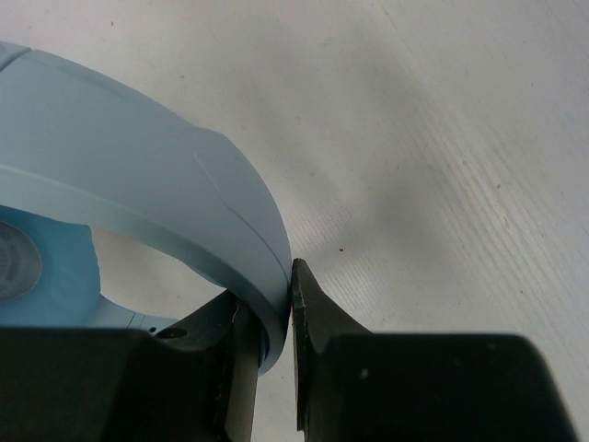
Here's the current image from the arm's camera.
point (508, 236)–the headband near (138, 184) distance = 22.1 cm
more distant: the headband near (138, 184) or point (508, 236) = point (508, 236)
depth reading for point (285, 311) = 11.4 cm
